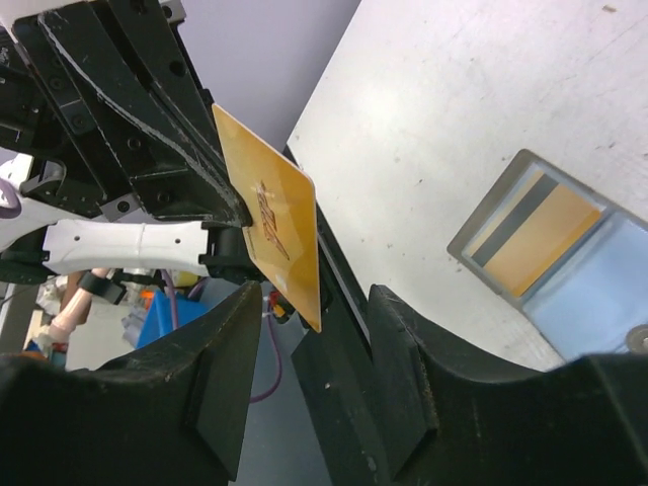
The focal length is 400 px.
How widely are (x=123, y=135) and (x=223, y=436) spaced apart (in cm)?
15.5

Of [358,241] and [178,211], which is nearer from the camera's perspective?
[178,211]

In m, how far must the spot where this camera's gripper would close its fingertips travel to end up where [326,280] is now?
0.395

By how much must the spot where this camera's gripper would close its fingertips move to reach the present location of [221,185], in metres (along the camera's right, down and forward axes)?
(-0.037, -0.041, 0.010)

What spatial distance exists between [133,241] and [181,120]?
1.213 ft

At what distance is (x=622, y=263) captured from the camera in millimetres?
264

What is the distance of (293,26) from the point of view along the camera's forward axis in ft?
2.173

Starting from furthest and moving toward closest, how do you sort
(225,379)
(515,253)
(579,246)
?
(515,253), (579,246), (225,379)

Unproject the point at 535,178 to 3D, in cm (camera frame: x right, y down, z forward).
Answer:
(15.8, -4.7, 29.4)

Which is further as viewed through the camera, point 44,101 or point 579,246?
point 579,246

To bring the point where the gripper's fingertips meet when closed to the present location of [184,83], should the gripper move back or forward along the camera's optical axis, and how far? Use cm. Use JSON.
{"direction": "forward", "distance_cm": 2.8}

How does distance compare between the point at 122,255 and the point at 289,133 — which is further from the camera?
the point at 289,133

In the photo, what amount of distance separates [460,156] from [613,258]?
17.2cm

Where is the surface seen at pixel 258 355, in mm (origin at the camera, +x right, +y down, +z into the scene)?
(-105, 189, 660)

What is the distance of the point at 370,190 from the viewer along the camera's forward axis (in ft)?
1.665

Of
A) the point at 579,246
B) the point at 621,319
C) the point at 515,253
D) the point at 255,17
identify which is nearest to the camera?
the point at 621,319

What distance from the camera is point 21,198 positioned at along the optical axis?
1.106 feet

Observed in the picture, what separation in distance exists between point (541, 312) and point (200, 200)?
10.18 inches

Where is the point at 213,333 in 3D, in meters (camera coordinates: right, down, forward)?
(-0.025, 0.021, 0.093)

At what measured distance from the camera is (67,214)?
1.202 feet

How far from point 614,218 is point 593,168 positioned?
0.043m

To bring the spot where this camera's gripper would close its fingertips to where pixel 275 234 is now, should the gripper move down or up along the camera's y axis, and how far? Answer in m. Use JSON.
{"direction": "up", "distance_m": 0.021}

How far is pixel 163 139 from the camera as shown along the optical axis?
0.168m

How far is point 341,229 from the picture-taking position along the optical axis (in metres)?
0.542

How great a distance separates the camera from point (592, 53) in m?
0.309

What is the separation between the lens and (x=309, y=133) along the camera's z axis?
0.672 metres

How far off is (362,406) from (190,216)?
13.04 inches
